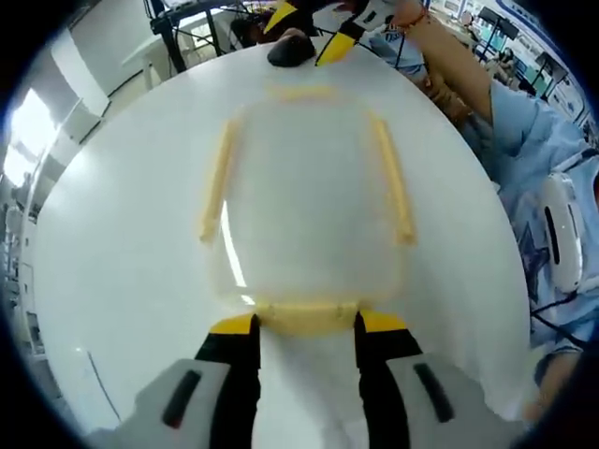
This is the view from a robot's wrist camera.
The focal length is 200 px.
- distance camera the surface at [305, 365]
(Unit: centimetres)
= 11.1
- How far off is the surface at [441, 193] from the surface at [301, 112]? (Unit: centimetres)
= 15.9
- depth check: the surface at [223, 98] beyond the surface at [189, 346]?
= Yes.
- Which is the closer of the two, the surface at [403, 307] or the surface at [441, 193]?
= surface at [403, 307]
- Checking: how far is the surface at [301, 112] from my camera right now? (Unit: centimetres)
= 18.1
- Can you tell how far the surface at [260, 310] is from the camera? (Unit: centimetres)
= 12.2
